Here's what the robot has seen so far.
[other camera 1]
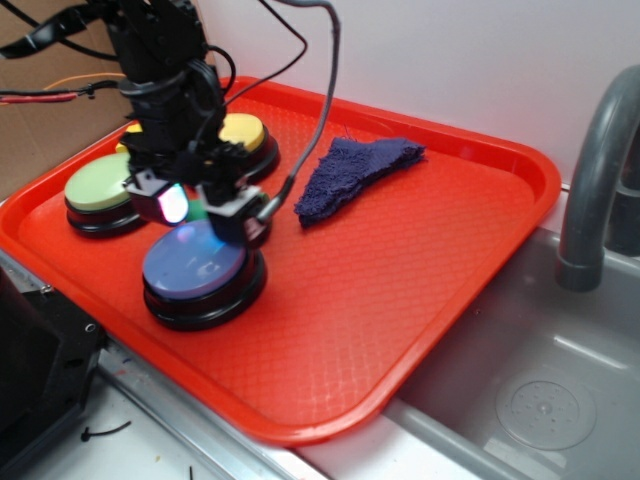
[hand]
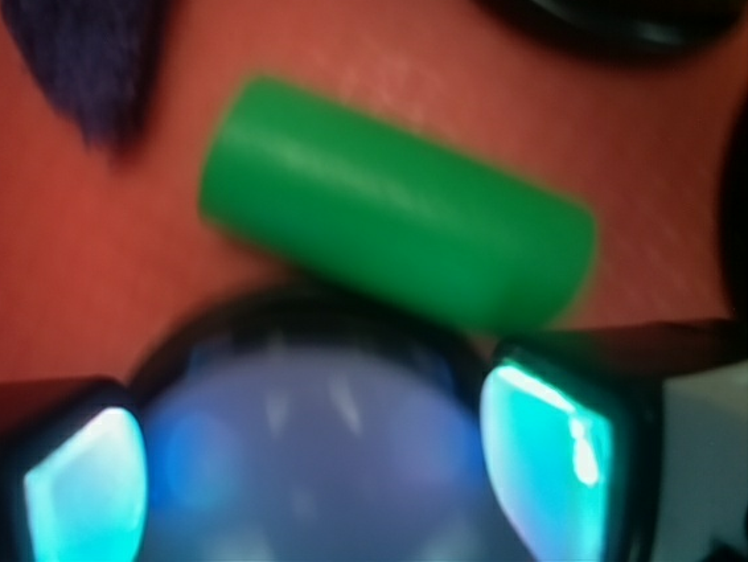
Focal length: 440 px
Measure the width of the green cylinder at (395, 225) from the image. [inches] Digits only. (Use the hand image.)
1.1
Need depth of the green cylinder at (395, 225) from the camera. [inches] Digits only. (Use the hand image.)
2.8
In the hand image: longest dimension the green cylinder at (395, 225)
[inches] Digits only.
2.5
